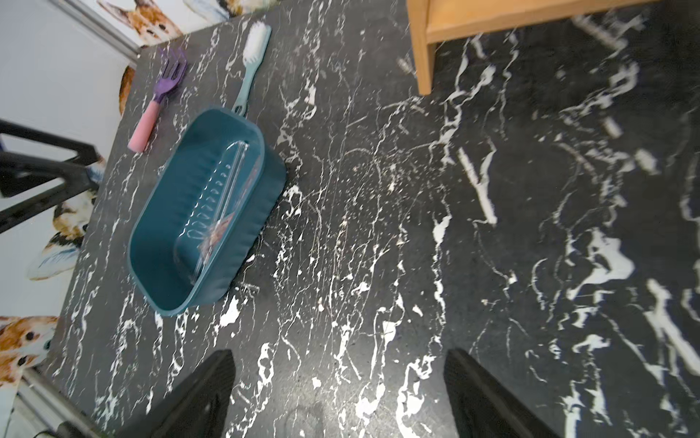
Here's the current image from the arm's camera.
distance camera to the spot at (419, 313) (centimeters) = 24.5
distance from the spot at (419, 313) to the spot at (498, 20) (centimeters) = 25.1
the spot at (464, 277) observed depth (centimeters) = 23.4
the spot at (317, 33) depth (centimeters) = 37.9
